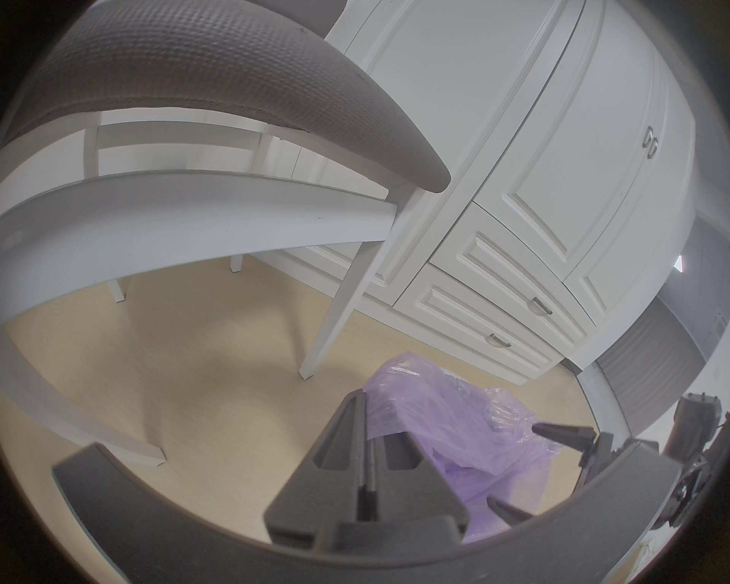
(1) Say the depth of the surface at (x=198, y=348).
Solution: The camera is 32.3 centimeters from the surface at (x=198, y=348).
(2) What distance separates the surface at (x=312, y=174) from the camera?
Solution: Somewhere near 41.5 centimeters.
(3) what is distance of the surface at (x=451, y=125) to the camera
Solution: The camera is 30.6 centimeters from the surface at (x=451, y=125).
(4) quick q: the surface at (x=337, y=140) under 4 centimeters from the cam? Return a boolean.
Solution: false
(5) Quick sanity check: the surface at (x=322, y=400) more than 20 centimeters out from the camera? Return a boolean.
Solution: true
